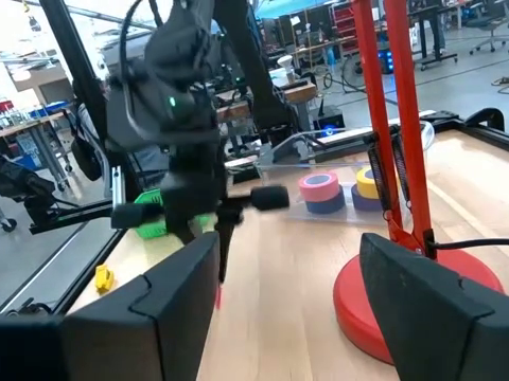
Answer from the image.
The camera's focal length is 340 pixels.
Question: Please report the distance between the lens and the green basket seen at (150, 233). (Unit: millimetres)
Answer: 619 millimetres

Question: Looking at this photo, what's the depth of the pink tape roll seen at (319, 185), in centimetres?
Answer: 47.7 centimetres

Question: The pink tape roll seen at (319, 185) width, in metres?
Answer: 0.056 metres

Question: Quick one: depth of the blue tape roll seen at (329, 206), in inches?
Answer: 19.5 inches

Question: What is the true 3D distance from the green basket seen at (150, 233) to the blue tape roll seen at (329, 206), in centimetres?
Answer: 32.7 centimetres

